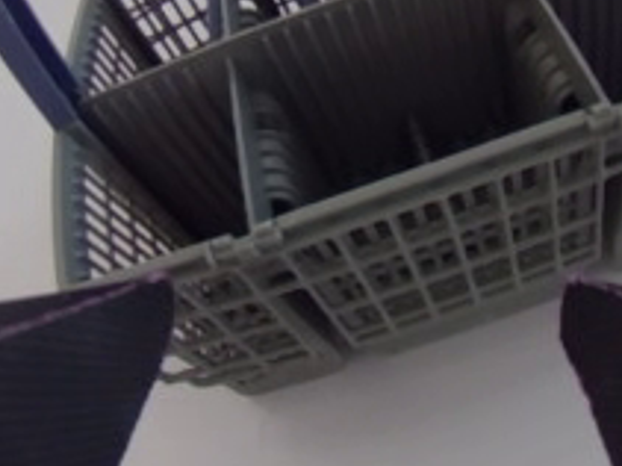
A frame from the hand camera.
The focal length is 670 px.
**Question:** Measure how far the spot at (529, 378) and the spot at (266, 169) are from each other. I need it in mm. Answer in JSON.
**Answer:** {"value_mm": 128}

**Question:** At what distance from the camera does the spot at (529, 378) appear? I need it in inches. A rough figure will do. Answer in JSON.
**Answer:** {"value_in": 10}

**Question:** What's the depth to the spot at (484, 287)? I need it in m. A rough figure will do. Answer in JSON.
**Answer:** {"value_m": 0.21}

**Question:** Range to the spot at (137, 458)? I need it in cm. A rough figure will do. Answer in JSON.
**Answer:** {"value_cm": 28}

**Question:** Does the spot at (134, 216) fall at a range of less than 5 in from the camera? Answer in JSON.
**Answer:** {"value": false}

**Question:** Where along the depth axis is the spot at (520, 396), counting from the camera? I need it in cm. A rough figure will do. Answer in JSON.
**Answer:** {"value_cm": 24}

